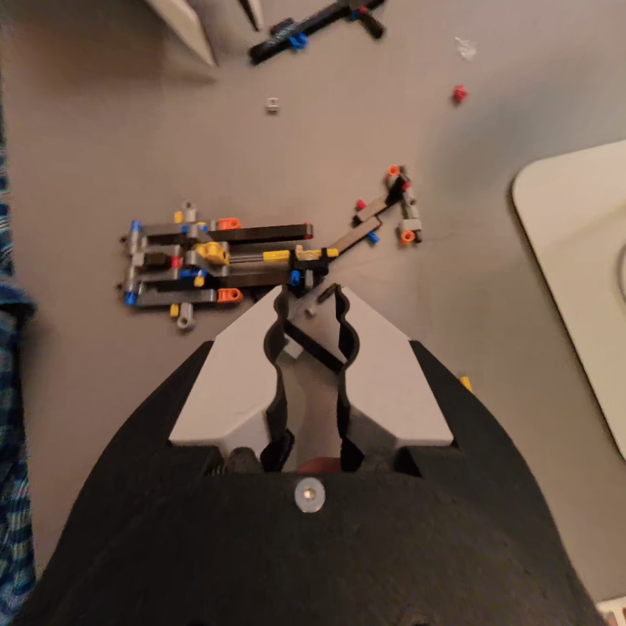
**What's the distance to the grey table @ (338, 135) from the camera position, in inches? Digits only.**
7.9

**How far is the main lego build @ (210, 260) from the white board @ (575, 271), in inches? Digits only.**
9.6

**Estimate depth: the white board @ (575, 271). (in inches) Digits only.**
7.1

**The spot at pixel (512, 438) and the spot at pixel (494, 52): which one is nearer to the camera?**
spot at pixel (512, 438)

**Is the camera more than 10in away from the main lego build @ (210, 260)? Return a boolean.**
false

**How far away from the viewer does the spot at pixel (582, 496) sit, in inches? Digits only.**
6.3

